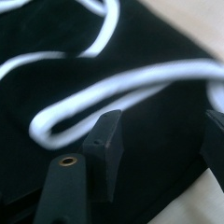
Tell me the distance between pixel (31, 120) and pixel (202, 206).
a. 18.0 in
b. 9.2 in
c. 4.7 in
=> c. 4.7 in
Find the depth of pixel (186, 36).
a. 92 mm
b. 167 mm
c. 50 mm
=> b. 167 mm
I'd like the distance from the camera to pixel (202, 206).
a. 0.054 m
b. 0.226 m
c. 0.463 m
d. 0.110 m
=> d. 0.110 m
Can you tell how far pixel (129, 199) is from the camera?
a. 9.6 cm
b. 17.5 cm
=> a. 9.6 cm
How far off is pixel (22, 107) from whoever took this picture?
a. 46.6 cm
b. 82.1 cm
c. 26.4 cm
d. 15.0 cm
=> d. 15.0 cm
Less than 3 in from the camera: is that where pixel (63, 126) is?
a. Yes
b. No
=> b. No
